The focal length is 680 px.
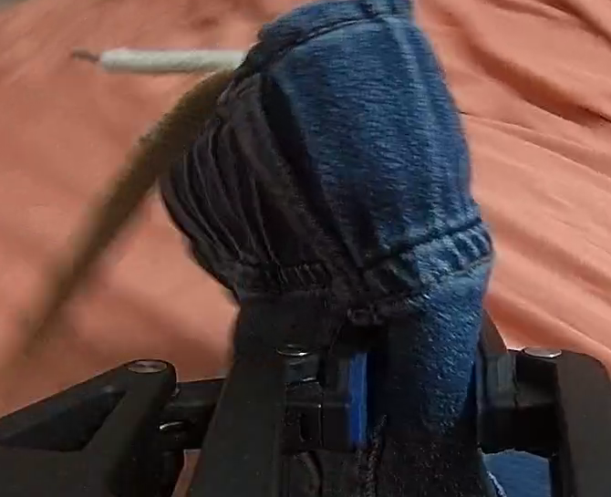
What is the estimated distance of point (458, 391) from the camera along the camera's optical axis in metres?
0.109

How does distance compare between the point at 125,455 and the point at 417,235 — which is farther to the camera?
the point at 417,235

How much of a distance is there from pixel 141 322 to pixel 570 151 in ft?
1.797

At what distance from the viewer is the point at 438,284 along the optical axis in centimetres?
10.3

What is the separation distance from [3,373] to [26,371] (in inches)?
0.52

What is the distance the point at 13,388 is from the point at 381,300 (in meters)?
0.275

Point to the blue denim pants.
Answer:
(365, 144)

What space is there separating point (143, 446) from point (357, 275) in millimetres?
43

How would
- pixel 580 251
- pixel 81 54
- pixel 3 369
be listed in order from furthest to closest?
1. pixel 81 54
2. pixel 580 251
3. pixel 3 369

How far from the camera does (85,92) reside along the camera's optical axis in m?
0.563

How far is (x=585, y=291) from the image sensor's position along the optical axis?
50.6 centimetres

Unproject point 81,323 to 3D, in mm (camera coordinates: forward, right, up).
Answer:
(365, -126, -44)

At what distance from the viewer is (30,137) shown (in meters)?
0.491

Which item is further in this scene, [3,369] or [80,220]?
[80,220]

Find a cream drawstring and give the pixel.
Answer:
[169, 62]

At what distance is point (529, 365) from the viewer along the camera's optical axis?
103 mm

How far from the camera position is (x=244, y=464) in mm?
76

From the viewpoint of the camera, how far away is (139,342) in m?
0.365

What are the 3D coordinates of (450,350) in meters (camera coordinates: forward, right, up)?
(0.107, 0.023, -0.017)
